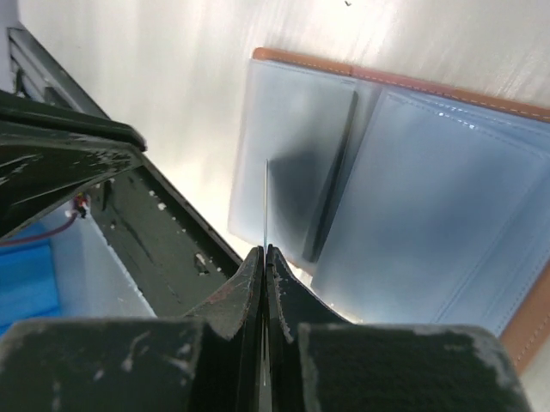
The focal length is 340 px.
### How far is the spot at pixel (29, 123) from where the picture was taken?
~12.1 centimetres

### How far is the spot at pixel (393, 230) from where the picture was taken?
~13.6 centimetres

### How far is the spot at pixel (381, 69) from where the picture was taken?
~13.5 centimetres

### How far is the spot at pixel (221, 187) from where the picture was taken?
~22.5 centimetres

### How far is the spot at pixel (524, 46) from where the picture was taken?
~10.3 centimetres

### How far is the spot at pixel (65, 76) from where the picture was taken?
~40.5 centimetres

